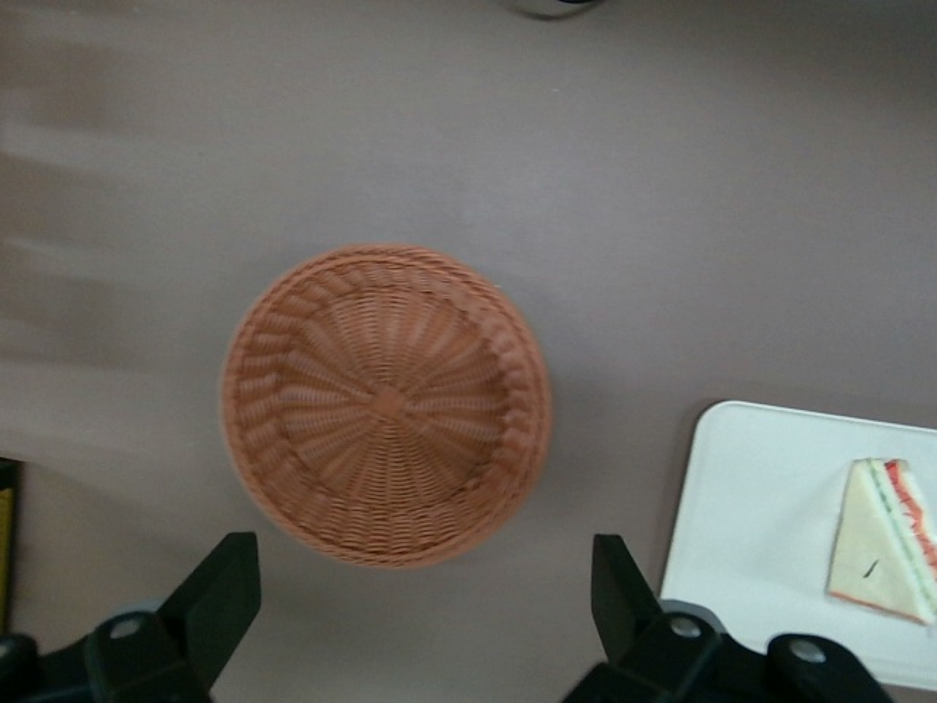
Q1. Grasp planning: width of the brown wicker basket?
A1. Around 290 mm across.

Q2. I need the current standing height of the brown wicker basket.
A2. I'd say 61 mm.

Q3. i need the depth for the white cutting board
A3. Around 564 mm.

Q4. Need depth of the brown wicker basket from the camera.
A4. 543 mm from the camera.

